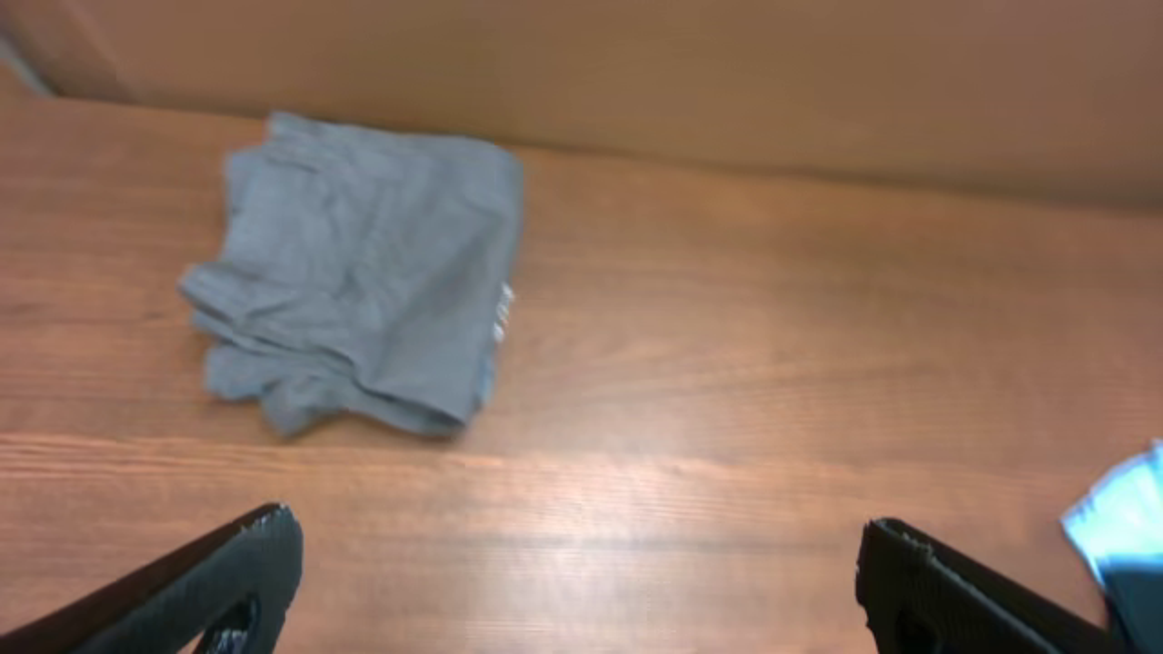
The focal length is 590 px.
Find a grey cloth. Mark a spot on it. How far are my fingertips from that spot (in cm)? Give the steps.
Where the fingertips would meet: pixel (578, 537), depth ≈ 9.5 cm
Grey cloth: pixel (349, 297), depth ≈ 50.7 cm
Forward = object depth - fingertip depth = 50.7 - 9.5 = 41.2 cm
Right of the fingertips ≈ -20.0 cm
Down from the fingertips ≈ -6.1 cm
Distance = √(forward² + right² + down²) = √(41.2² + (-20.0)² + (-6.1)²) = 46.2 cm
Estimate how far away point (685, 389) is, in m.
0.600
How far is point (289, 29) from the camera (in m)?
0.568
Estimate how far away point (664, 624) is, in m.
0.500
